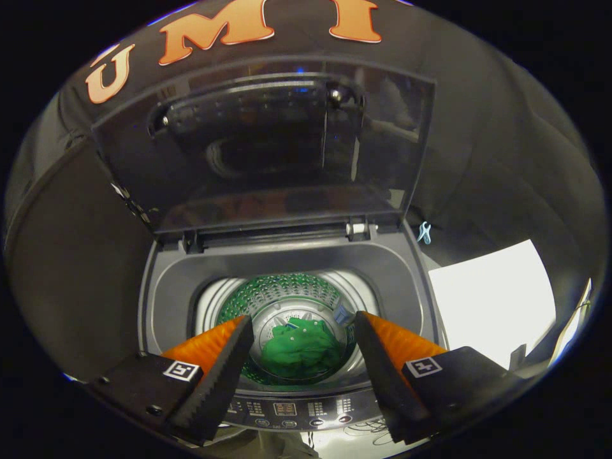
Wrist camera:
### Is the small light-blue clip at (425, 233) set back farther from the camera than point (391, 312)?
yep

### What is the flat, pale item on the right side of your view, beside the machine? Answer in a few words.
a blank white sheet or panel

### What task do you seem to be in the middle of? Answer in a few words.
handling laundry in a washing machine

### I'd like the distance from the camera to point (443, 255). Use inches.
approximately 45.1 inches

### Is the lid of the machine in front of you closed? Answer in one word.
No

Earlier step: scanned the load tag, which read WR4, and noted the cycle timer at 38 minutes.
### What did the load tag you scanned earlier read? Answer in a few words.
WR4

